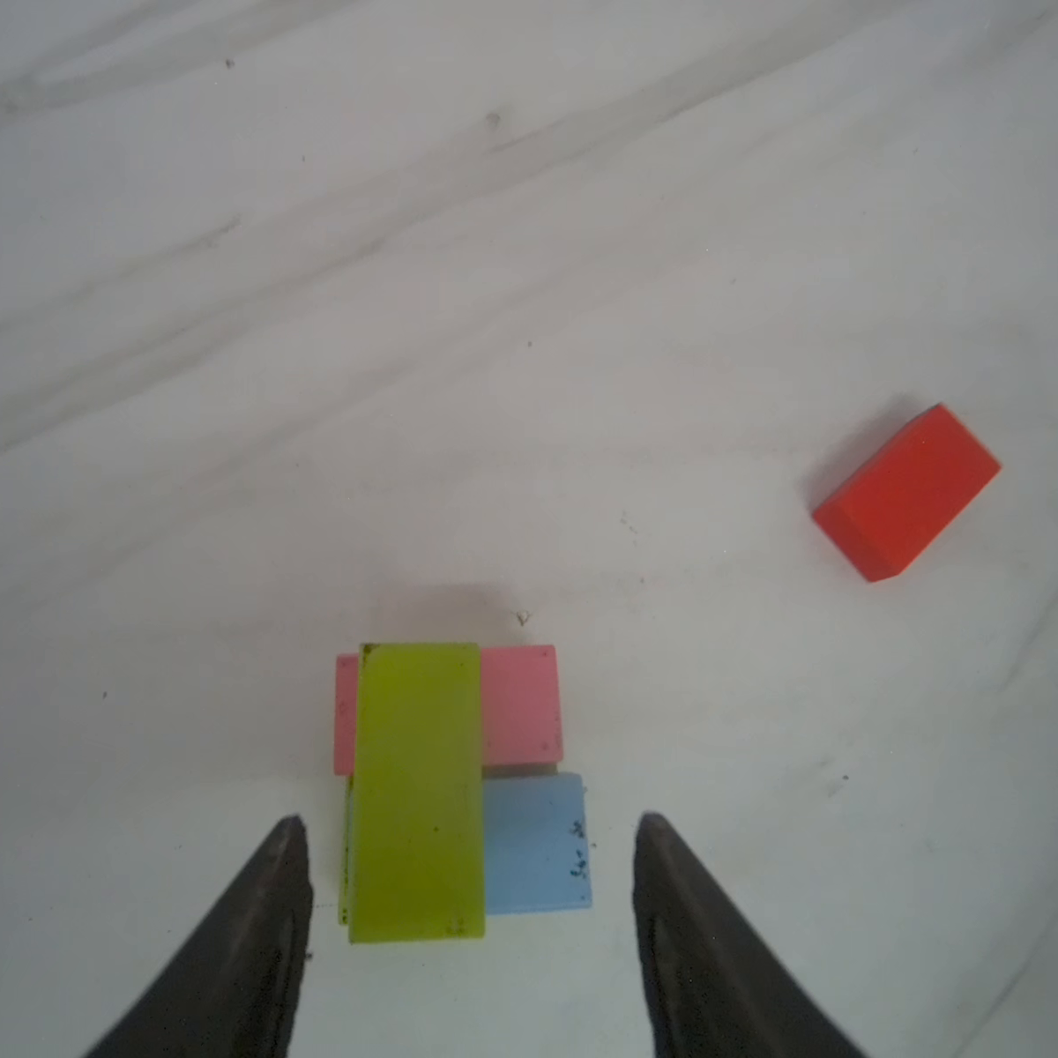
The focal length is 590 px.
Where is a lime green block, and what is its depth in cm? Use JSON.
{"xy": [414, 831], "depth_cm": 13.7}
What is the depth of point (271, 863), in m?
0.082
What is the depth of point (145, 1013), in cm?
6.0
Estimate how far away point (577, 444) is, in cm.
21.6
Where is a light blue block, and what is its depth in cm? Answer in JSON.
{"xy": [532, 809], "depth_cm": 15.3}
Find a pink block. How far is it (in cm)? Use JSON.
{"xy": [520, 670], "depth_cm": 16.3}
